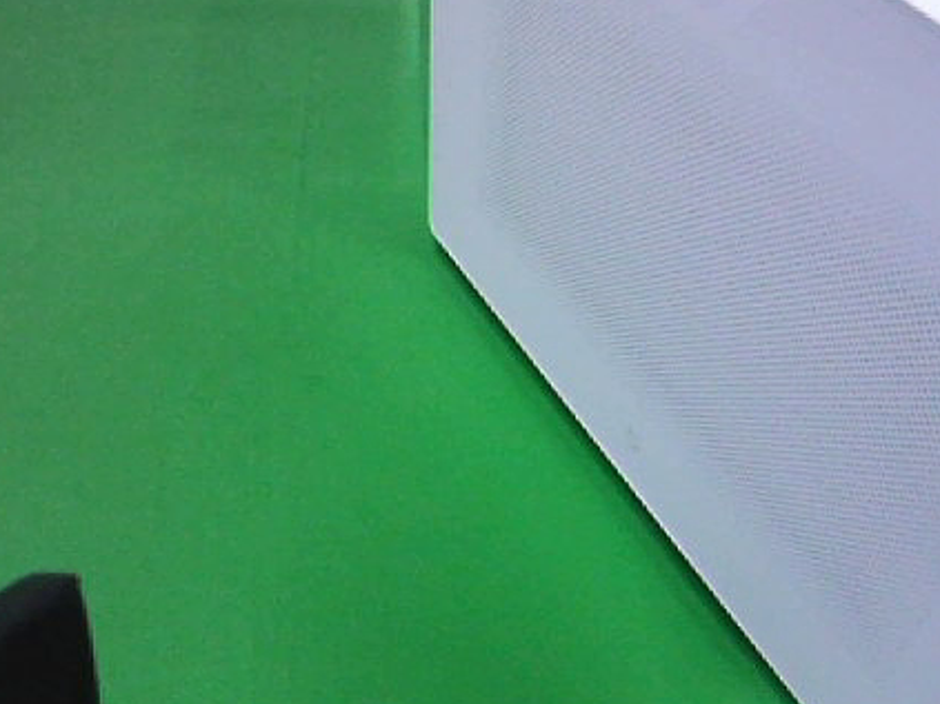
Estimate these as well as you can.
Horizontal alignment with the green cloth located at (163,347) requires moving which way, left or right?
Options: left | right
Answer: left
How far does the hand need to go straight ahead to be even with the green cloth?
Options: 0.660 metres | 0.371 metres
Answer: 0.371 metres
